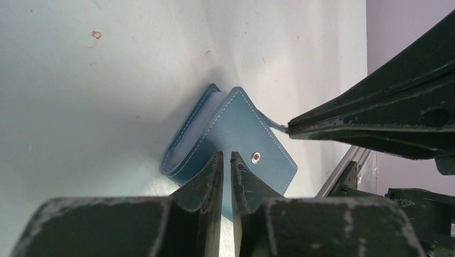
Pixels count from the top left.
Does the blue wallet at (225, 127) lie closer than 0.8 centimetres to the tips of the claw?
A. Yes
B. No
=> B. No
